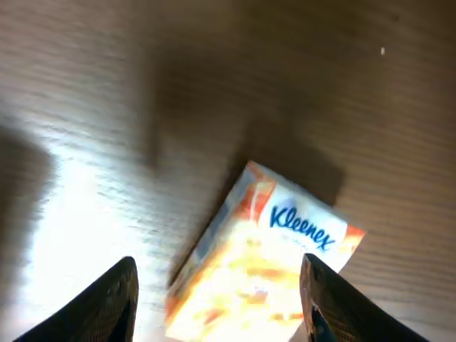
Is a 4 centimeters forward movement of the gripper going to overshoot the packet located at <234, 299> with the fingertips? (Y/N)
Y
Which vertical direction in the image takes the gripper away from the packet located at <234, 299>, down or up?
up
